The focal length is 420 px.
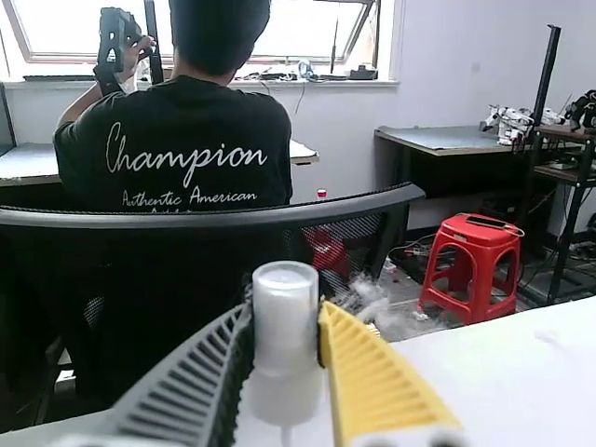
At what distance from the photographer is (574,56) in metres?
2.34

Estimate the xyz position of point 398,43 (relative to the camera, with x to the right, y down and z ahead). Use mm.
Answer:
(496, -909, 2116)

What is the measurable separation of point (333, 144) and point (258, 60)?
560 millimetres

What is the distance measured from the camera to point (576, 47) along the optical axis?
2317mm

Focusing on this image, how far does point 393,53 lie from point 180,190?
1753 mm

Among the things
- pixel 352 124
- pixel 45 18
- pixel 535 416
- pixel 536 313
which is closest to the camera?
pixel 535 416

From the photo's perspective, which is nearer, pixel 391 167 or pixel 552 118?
pixel 552 118

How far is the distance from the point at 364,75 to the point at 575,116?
0.98m

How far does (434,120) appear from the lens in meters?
2.33

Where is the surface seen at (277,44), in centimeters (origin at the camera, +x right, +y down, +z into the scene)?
(-10.4, -88.2, 206.1)

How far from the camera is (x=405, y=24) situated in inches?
82.60

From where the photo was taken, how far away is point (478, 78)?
2302 mm

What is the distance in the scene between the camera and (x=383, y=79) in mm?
2200

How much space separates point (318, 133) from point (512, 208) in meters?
1.09

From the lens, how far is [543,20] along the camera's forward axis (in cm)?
224.8

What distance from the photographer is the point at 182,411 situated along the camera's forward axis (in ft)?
0.27

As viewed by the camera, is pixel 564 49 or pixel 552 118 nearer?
pixel 552 118

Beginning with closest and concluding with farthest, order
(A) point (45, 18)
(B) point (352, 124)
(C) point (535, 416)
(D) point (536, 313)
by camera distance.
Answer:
(C) point (535, 416) → (D) point (536, 313) → (A) point (45, 18) → (B) point (352, 124)

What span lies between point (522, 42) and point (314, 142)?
1.26 metres

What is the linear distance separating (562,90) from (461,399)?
2.55 metres

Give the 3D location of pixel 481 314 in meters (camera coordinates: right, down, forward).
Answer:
(0.674, 0.331, 1.557)

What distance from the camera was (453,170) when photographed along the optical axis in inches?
87.93

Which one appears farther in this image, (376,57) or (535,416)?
(376,57)
